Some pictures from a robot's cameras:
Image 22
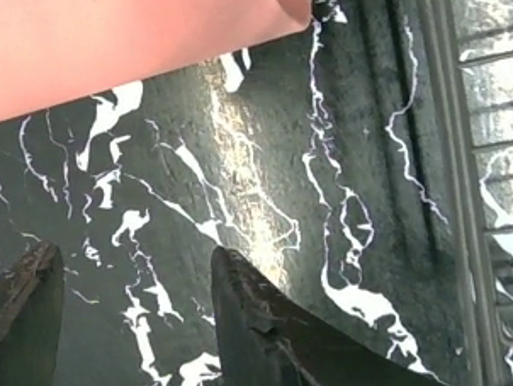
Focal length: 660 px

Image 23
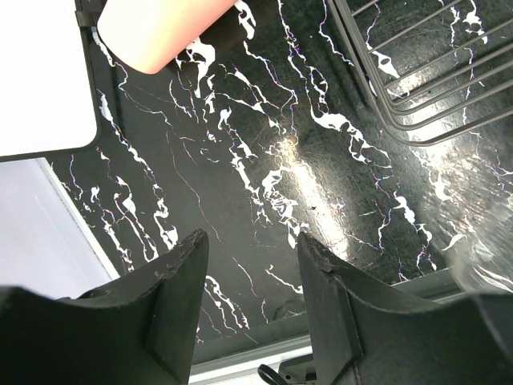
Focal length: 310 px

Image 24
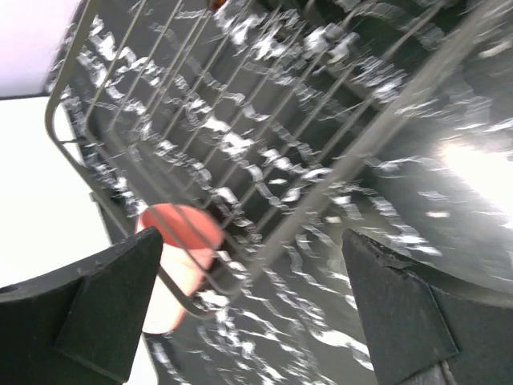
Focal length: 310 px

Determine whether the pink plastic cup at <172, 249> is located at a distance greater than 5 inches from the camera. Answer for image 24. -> Yep.
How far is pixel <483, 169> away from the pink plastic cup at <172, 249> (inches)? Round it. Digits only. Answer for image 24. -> 11
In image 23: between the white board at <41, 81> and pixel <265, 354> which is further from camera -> pixel <265, 354>
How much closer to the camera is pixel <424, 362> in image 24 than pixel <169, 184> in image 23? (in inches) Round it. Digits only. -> 10
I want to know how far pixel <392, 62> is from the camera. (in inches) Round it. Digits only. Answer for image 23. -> 10
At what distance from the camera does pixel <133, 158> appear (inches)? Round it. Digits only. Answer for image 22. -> 11
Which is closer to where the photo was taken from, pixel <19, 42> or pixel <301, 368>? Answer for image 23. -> pixel <19, 42>
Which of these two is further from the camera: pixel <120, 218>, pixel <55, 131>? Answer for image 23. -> pixel <120, 218>
